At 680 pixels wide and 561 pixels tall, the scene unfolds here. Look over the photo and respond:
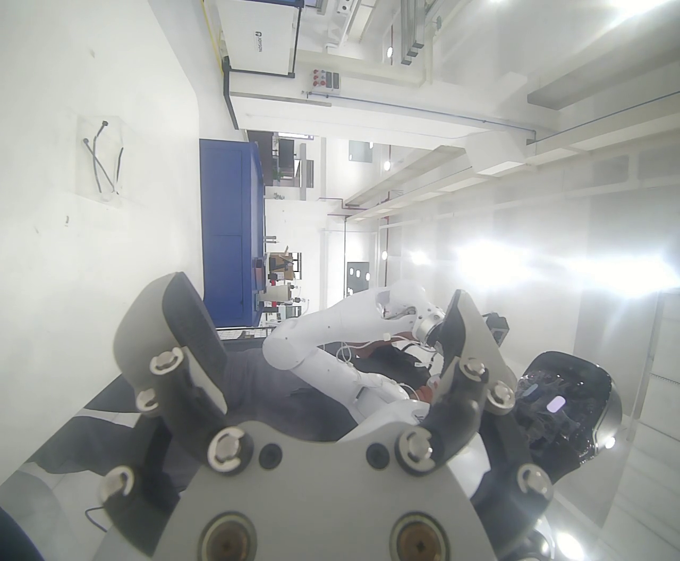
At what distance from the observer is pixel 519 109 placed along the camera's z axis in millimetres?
4340

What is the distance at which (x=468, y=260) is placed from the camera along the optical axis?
5737 millimetres

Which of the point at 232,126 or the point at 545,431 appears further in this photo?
the point at 232,126

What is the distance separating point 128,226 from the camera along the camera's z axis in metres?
0.376

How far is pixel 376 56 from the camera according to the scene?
193.67 inches

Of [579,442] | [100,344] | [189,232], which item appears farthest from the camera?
[189,232]

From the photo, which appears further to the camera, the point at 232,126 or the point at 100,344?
the point at 232,126

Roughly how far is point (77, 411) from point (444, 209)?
7051 mm

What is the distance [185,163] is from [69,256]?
0.443 meters

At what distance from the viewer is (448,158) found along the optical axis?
5.828m

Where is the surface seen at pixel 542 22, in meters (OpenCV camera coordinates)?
(2.998, -3.649, 3.097)

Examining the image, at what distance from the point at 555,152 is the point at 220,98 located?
5628 mm

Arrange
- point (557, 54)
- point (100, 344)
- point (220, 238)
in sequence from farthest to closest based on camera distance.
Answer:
point (557, 54) > point (220, 238) > point (100, 344)

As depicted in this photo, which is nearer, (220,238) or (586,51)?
(220,238)

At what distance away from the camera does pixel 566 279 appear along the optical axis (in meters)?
4.322

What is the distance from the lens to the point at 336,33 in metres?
4.411

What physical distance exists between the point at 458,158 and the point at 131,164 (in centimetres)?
675.3

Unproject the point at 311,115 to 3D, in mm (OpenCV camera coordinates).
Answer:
(-333, -2913, 4416)

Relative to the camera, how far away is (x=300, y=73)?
402.2cm

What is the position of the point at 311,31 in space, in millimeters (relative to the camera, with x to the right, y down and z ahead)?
(-334, -4394, 4246)

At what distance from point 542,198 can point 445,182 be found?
74.90 inches

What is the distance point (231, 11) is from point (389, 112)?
275.5cm

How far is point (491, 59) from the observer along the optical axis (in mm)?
3960
